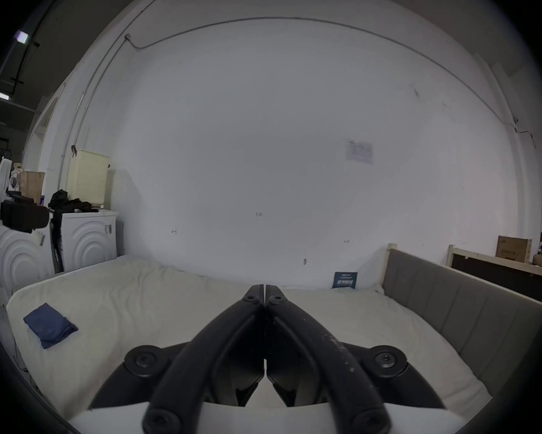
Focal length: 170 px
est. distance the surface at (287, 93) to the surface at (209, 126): 25.7 inches
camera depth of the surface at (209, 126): 45.3 inches
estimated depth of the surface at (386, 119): 41.5 inches
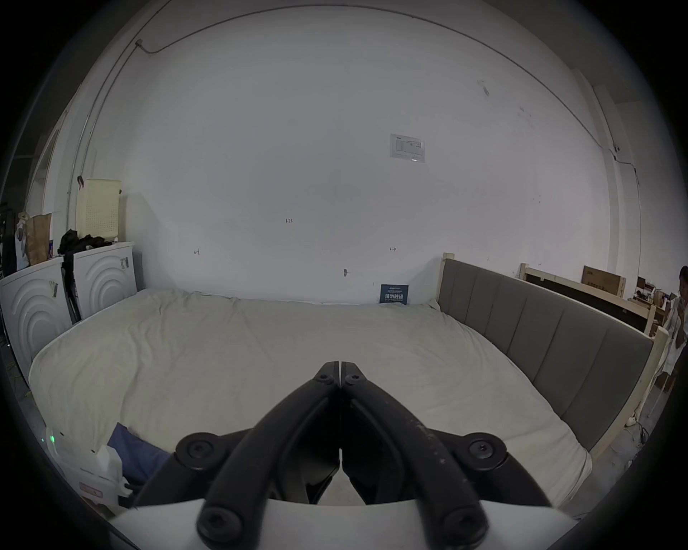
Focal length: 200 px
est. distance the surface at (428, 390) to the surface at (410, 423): 21.4 inches
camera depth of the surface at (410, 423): 2.2 inches
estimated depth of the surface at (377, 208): 44.2 inches
